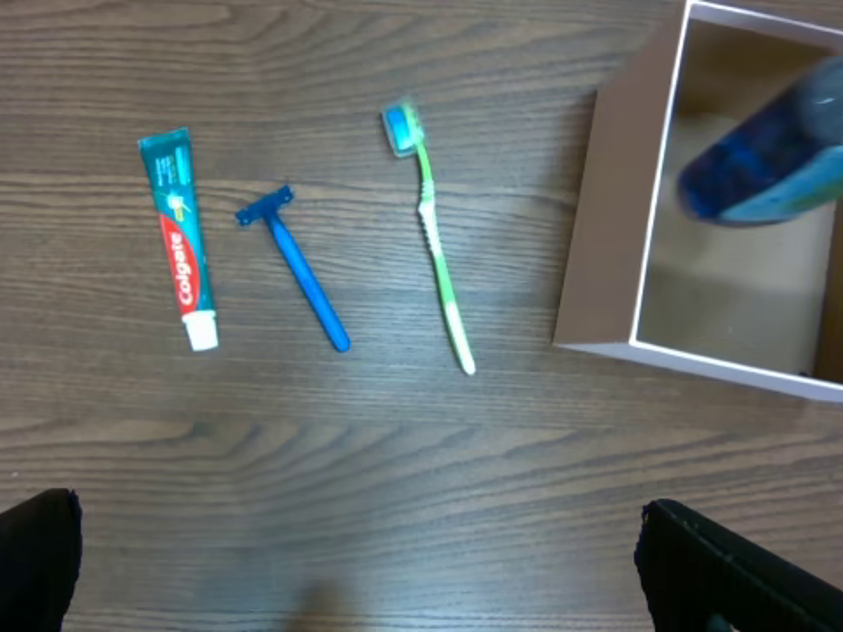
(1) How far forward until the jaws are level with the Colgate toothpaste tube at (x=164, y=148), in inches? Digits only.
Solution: 12.3
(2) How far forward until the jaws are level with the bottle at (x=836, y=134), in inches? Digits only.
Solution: 6.5
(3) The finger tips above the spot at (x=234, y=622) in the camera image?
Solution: yes
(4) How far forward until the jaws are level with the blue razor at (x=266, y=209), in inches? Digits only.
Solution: 11.5
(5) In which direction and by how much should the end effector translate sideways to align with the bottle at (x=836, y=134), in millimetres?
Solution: right: 190
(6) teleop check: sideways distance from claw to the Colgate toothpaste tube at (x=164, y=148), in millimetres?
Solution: left: 131
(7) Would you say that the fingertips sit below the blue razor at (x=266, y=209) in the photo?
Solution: yes
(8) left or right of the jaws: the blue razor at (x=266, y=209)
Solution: left
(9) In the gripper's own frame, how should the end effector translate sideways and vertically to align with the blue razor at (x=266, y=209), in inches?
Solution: left: 2.5 and down: 1.1
